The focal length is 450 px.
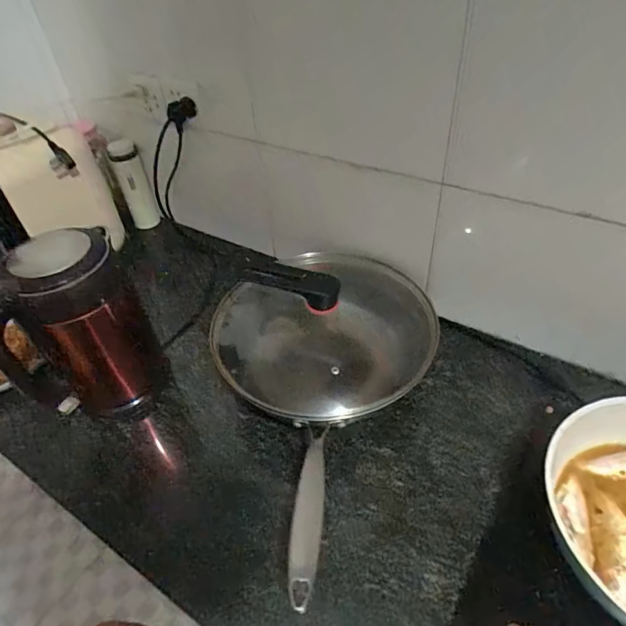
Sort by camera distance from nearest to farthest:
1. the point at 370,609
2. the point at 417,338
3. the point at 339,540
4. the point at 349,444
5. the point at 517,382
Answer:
the point at 370,609, the point at 339,540, the point at 349,444, the point at 517,382, the point at 417,338

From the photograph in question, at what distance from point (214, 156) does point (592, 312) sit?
812mm

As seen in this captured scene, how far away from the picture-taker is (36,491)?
5.471 feet

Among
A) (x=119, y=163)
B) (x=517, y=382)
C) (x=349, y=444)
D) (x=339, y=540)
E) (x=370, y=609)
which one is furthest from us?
(x=119, y=163)

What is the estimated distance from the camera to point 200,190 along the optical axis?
1159mm

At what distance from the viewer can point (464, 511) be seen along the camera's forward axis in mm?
566

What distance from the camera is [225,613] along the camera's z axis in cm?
50.5

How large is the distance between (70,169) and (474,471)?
0.834 m

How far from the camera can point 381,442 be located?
0.635 metres

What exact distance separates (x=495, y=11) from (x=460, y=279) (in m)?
0.383

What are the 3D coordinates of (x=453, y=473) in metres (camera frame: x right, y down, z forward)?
(0.188, 0.214, 0.603)

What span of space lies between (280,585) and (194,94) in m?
0.871

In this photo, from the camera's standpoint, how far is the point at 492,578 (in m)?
0.504

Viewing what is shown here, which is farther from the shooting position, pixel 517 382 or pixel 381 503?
pixel 517 382

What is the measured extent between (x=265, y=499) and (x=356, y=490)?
121 millimetres

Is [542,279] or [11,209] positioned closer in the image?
[542,279]

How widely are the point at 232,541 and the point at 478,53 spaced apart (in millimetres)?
699

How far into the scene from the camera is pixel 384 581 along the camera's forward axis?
51.7 centimetres

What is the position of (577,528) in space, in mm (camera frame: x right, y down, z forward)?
(274, 223, 467)

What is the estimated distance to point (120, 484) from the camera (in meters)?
0.747

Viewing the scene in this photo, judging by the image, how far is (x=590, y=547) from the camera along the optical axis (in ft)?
1.486

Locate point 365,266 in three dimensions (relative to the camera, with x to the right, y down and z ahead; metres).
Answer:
(0.093, -0.084, 0.805)

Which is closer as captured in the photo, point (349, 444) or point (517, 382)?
point (349, 444)
